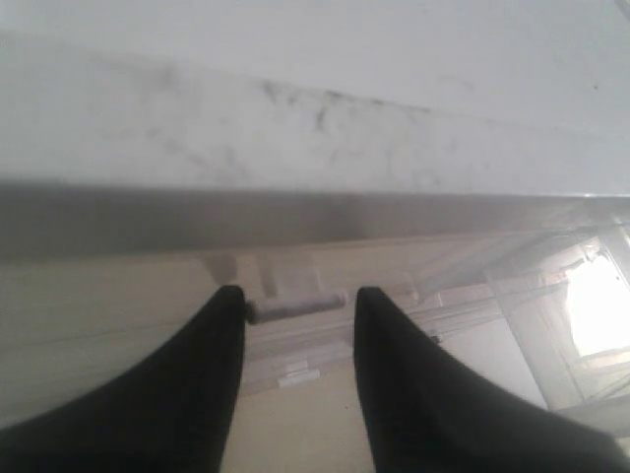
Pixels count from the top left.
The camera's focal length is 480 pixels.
1. how far away is the point at [403, 218] from the camera in this shot
(in m)
0.088 m
2. Depth check: which is nearer the camera, the point at [280, 226] or the pale tab handle at [294, 304]?
the point at [280, 226]
3. Depth to the point at [176, 352], please. (in m)
0.082 m
